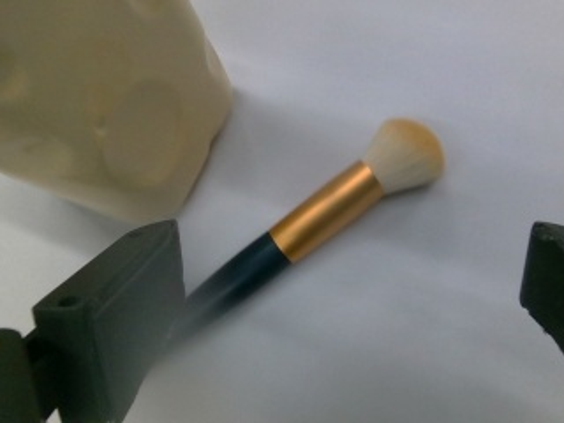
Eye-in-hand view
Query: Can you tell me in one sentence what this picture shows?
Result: A brush with a dark handle, a gold-coloured band and pale bristles lies on a white surface beside a cream-coloured object with round dimples, with dark gripper fingers at the edges.
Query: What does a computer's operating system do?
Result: It manages the computer's hardware and lets other programs run on it.
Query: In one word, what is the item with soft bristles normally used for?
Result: Makeup
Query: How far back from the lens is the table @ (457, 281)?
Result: 0.147 m
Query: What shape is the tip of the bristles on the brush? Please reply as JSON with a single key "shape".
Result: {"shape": "rounded"}
